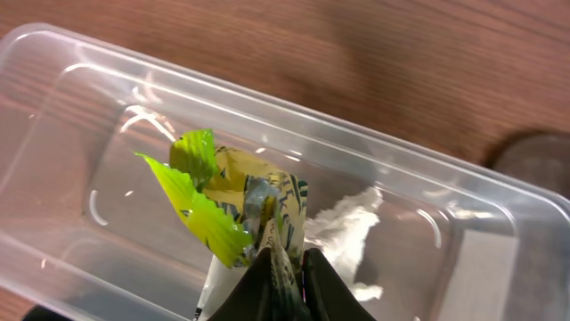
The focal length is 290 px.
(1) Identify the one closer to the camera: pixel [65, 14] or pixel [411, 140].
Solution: Pixel [411, 140]
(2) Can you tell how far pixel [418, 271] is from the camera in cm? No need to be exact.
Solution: 22 cm
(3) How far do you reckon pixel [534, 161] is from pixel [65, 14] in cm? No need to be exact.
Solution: 45 cm
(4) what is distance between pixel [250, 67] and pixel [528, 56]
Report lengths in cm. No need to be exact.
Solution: 24 cm
